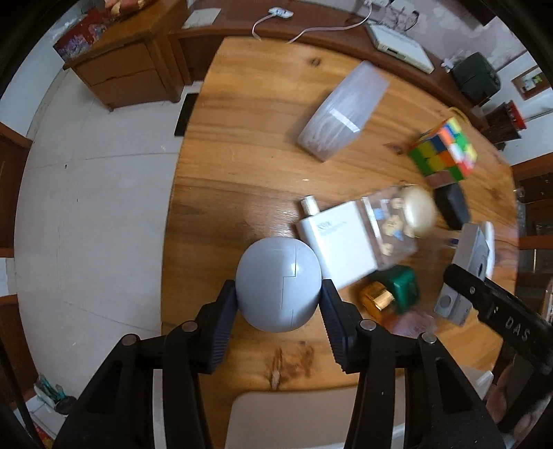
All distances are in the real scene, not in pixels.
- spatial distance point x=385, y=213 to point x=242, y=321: 14 cm
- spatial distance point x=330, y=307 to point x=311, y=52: 26 cm
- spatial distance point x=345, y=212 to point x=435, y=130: 14 cm
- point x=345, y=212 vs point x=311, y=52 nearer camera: point x=345, y=212
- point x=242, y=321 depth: 15 cm
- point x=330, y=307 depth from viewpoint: 9 cm
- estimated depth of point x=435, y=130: 15 cm
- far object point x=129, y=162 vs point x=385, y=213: point x=129, y=162
